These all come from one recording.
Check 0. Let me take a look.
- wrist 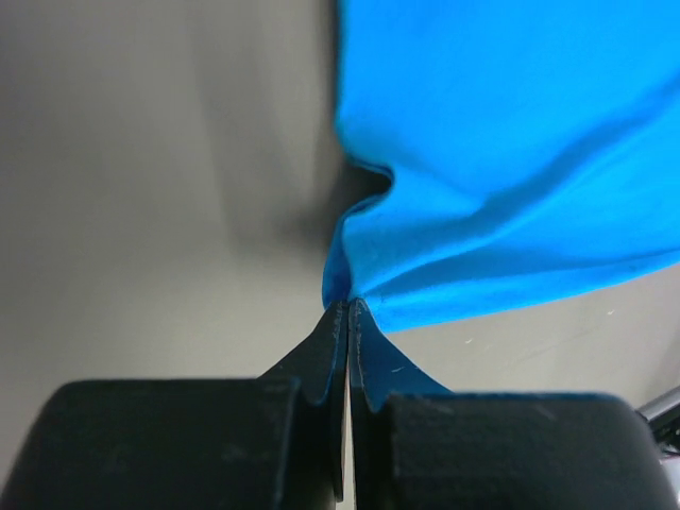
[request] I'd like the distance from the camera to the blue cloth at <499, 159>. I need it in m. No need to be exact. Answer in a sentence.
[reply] The camera is 0.19 m from the blue cloth at <499, 159>.
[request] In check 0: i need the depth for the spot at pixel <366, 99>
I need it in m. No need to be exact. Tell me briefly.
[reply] About 0.15 m.
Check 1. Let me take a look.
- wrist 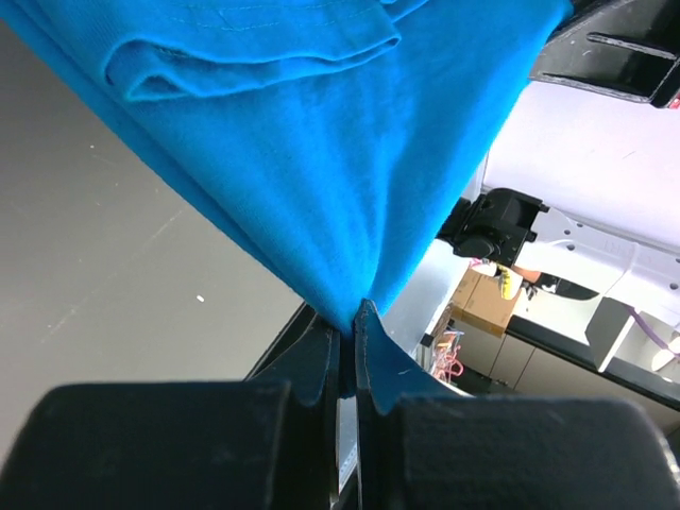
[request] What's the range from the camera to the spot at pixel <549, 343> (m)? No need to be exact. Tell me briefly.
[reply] 3.79 m, roughly.
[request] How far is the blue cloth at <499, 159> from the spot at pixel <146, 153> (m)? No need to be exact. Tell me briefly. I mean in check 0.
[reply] Straight line: 0.15 m.
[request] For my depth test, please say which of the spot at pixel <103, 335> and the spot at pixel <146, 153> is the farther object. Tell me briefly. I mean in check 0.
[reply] Looks like the spot at pixel <103, 335>.
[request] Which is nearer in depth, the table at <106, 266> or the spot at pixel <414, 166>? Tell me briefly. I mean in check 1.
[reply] Going with the spot at pixel <414, 166>.
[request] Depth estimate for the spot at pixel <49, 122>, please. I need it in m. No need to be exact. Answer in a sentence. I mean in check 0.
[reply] That's 0.11 m.
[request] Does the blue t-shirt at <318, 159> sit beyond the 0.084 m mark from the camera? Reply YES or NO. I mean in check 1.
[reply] YES
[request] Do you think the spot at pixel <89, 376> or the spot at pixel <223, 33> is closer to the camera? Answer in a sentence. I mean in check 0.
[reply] The spot at pixel <223, 33> is closer to the camera.
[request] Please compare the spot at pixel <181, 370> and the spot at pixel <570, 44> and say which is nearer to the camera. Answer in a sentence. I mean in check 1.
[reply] Pretty sure it's the spot at pixel <570, 44>.
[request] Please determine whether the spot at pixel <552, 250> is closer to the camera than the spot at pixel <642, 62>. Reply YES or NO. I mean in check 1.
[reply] NO
